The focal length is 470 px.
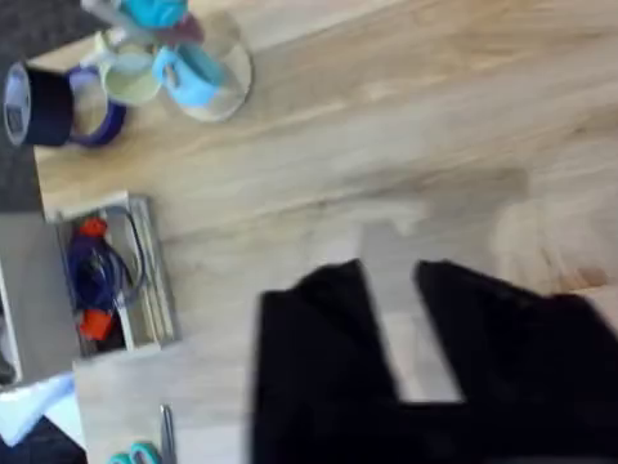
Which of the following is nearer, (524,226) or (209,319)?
(524,226)

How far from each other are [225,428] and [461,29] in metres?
0.509

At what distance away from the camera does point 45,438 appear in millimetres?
1632

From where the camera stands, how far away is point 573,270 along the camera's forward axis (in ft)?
1.516

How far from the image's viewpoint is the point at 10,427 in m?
0.700

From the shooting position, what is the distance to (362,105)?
51.2cm

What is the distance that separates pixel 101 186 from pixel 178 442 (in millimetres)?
336

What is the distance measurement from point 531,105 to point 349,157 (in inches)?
7.20

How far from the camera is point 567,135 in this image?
0.464m

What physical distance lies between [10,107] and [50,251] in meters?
0.191

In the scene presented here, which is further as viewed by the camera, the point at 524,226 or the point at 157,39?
the point at 524,226

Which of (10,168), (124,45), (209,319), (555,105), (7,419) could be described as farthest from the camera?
(10,168)

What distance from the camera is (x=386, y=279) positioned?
50.4cm

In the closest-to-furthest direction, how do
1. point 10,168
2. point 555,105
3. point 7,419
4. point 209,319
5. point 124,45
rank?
point 124,45, point 555,105, point 209,319, point 7,419, point 10,168

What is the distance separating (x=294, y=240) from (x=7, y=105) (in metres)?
0.404

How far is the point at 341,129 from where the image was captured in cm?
51.7

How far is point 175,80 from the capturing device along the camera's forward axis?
0.430 meters

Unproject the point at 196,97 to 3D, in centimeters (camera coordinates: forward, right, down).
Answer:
(45.2, -11.0, -13.1)

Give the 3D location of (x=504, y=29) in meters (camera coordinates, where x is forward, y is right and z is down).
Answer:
(0.478, 0.193, -0.201)

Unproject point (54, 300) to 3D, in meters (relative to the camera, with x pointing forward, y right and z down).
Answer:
(0.526, -0.295, 0.080)

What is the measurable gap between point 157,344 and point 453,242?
34.5cm

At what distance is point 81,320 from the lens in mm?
547

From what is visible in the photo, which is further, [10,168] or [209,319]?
[10,168]
